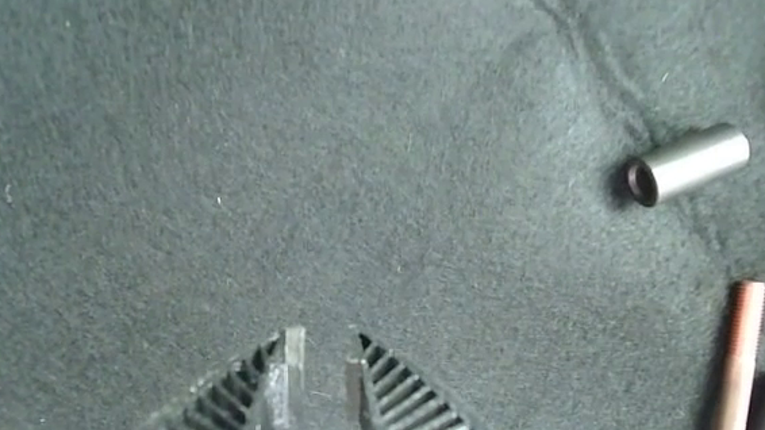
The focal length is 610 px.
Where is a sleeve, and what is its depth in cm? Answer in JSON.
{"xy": [688, 166], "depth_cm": 18.8}
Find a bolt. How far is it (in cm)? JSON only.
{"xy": [735, 383], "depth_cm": 21.1}
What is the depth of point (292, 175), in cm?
19.3
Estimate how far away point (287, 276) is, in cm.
19.8
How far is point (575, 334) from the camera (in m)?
0.21
